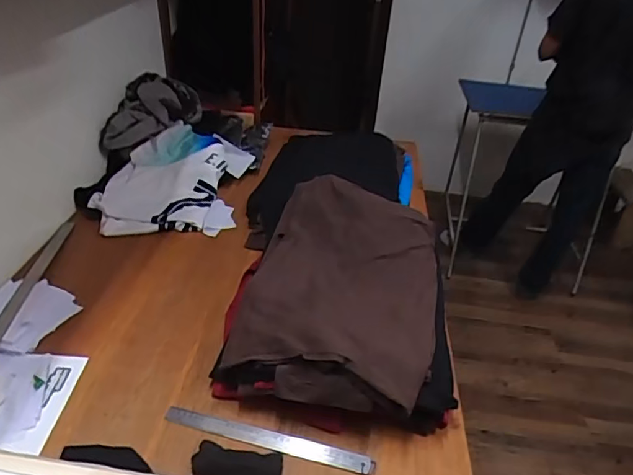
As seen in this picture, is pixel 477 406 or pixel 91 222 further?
pixel 477 406

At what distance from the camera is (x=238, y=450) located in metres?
0.734

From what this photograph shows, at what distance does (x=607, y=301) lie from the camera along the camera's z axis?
2489mm

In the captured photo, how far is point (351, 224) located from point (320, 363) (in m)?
0.375

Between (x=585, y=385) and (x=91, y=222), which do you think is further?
(x=585, y=385)

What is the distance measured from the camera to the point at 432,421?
789 mm

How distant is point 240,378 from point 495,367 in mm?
1481

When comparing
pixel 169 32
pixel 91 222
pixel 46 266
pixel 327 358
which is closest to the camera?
pixel 327 358

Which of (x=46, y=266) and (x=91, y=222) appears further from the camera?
(x=91, y=222)

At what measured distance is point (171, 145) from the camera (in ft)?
4.404

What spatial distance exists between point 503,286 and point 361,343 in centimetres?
183.5

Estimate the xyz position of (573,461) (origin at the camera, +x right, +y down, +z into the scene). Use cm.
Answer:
(85.5, 74.5, 165.8)

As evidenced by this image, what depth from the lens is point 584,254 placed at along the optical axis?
8.161ft

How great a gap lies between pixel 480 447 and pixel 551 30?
63.25 inches

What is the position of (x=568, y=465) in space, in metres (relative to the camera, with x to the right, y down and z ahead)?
(0.833, 0.754, 1.646)

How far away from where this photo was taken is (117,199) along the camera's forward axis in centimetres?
122.8

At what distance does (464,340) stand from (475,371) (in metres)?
0.158

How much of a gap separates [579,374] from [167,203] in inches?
69.40

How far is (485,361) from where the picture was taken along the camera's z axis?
1.994 metres

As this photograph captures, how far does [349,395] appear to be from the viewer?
74.7 centimetres

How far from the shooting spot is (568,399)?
1910 mm

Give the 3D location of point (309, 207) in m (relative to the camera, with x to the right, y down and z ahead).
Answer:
(-0.014, -0.063, 1.044)

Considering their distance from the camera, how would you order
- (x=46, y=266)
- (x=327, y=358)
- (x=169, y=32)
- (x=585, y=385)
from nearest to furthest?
(x=327, y=358), (x=46, y=266), (x=169, y=32), (x=585, y=385)
